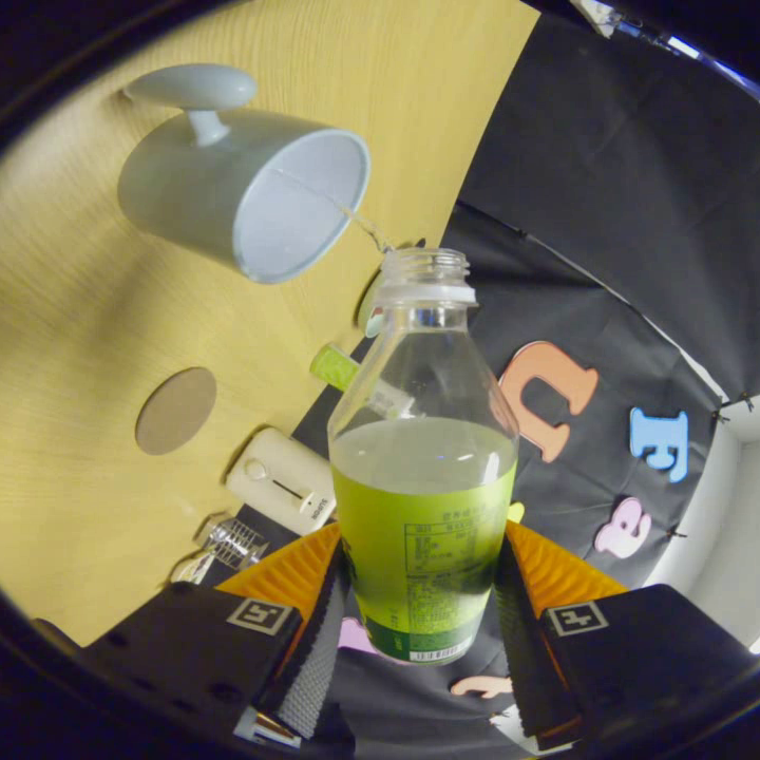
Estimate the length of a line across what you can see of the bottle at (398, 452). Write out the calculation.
True size ~ 5.5 cm
Edge pixels: (330, 447), (516, 463)
Size in pixels = sqrt((516 - 330)**2 + (463 - 447)**2) = 187 px
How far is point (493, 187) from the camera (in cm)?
84.3
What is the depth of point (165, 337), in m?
0.180
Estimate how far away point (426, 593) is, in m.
0.094
